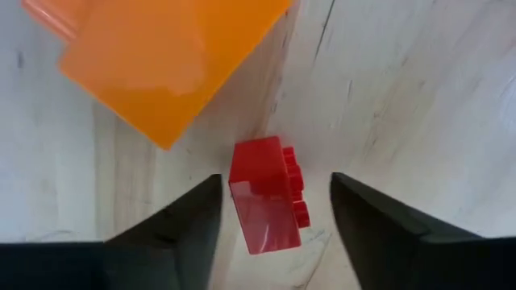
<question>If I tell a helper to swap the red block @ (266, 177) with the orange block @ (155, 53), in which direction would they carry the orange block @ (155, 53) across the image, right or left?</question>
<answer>right</answer>
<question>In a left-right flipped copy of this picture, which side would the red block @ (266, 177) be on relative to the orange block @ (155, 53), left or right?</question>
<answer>left</answer>
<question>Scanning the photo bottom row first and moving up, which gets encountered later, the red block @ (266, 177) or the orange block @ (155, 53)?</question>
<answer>the orange block</answer>
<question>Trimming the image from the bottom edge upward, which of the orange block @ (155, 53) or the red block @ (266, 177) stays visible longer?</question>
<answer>the orange block</answer>
